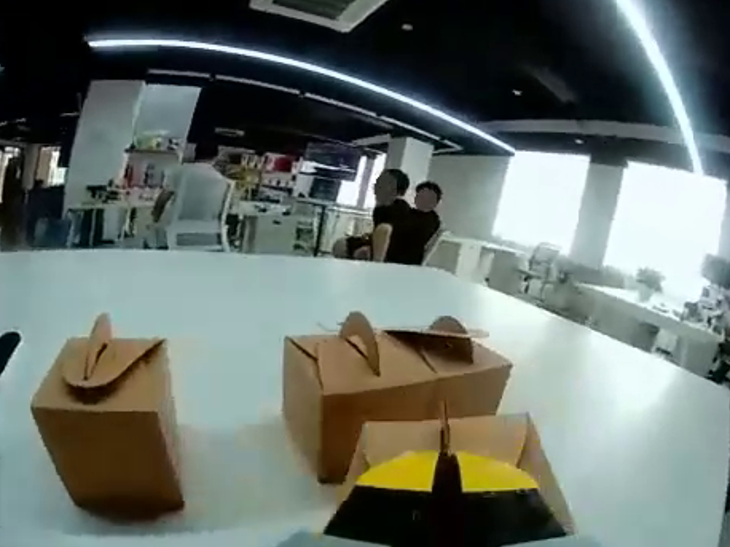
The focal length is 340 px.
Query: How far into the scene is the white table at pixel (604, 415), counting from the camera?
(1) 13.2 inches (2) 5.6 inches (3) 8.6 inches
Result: 1
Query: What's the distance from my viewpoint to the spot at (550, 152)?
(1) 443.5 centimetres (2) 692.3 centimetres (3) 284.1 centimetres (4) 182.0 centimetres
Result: 1
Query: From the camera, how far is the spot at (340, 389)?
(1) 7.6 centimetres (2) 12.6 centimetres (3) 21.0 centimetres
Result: 3
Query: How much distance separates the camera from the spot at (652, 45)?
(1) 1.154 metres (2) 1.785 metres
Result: 1
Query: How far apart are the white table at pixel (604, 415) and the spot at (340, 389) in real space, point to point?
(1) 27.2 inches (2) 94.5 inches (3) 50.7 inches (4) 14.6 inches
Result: 4
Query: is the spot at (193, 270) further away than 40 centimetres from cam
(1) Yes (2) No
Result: 1
